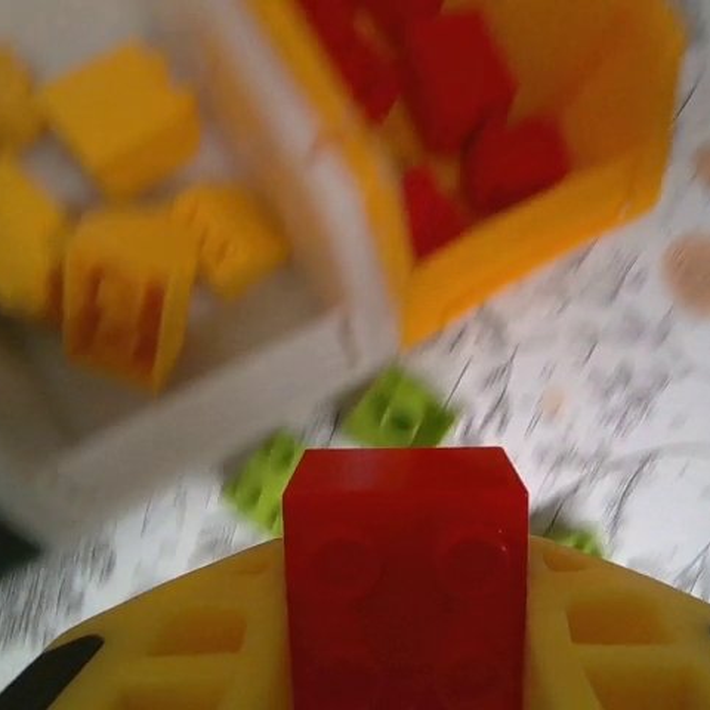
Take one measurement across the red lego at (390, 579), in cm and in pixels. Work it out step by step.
Actual span ≈ 2.9 cm
Opposite edges: (286, 579), (525, 579)
Span in the image = 525 − 286 = 239 px
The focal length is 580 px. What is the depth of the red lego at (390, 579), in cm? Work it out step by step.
Depth = focal length × actual span / span in the image = 580 × 2.9 / 239 = 7.0 cm
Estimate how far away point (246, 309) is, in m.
0.217
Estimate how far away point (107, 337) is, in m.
0.180
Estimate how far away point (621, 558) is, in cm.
22.8
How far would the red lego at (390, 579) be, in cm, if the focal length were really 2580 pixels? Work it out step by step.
Depth = focal length × actual span / span in the image = 2580 × 2.9 / 239 = 31.3 cm
